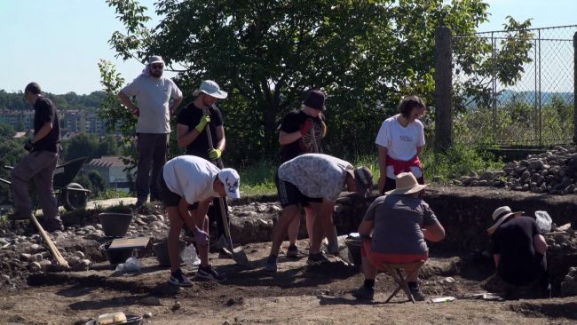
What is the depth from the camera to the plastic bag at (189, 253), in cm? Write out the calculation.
Edge pixels: (190, 244), (190, 266)
Actual size across the view ≈ 23.2 cm
Size in the image = 266 - 244 = 22 px
Focal length ≈ 1690 px
Distance = focal length × actual size / size in the image = 1690 × 23.2 / 22 = 1782.2 cm
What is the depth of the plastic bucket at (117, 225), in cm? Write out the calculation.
Edge pixels: (98, 217), (132, 217)
Actual size across the view ≈ 38.6 cm
Size in the image = 132 - 98 = 34 px
Distance = focal length × actual size / size in the image = 1690 × 38.6 / 34 = 1918.6 cm
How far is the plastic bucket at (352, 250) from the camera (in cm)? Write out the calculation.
Edge pixels: (357, 237), (357, 267)
Actual size across the view ≈ 29.4 cm
Size in the image = 267 - 237 = 30 px
Distance = focal length × actual size / size in the image = 1690 × 29.4 / 30 = 1656.2 cm
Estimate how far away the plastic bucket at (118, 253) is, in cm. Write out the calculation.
Edge pixels: (100, 246), (131, 256)
Actual size across the view ≈ 34.1 cm
Size in the image = √((131 - 100)² + (256 - 246)²) = 33 px
Distance = focal length × actual size / size in the image = 1690 × 34.1 / 33 = 1746.3 cm
